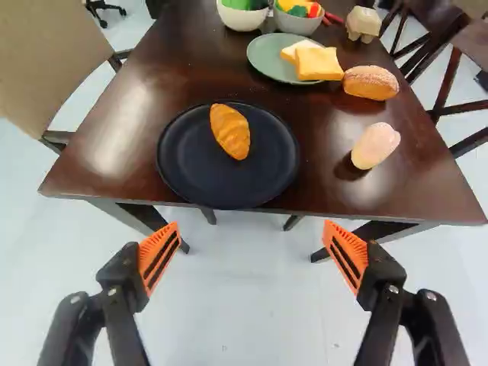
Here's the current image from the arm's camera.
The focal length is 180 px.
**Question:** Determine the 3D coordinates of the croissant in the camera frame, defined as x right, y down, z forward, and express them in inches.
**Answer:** (-1.4, -4.2, 12.1)

